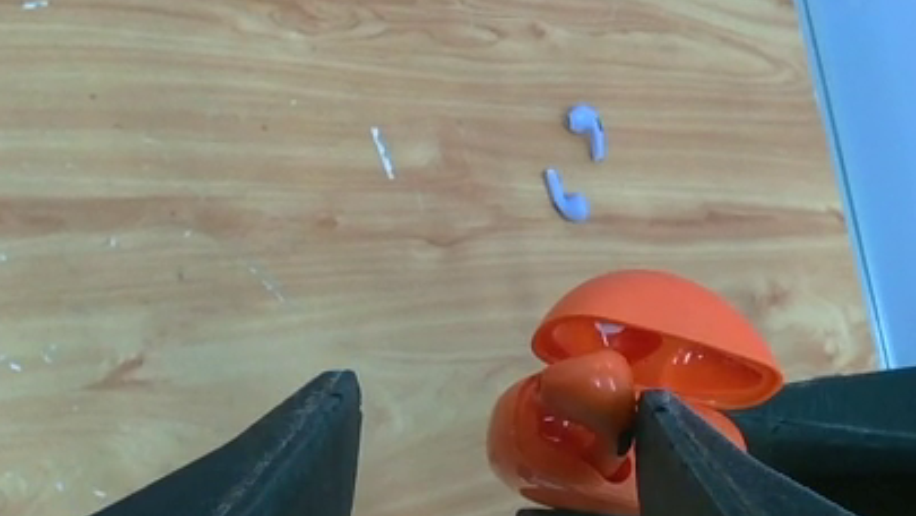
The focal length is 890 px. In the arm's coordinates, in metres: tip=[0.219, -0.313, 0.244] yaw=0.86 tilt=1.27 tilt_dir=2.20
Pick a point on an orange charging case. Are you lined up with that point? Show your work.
Orange charging case: pixel (634, 331)
Spot straight below the gripper: (133, 496)
Offset right in the picture ≈ 0.021 m
Offset up in the picture ≈ 0.014 m
Picture right, in the arm's axes = (cos(yaw), sin(yaw)) = (cos(0.86), sin(0.86)) = (0.652, 0.758)
Picture up, in the arm's axes = (-sin(yaw), cos(yaw)) = (-0.758, 0.652)
Move = offset right × picture right + offset up × picture up = 0.021 × (0.652, 0.758) + 0.014 × (-0.758, 0.652) = (0.003, 0.025) m
Goal = tip + move = (0.219, -0.313) + (0.003, 0.025) = (0.222, -0.288) m
Length of the move = √(0.003² + 0.025²) = 0.025 m
Lined up (within 0.02 m)? 0.025 ≥ 0.02, so no
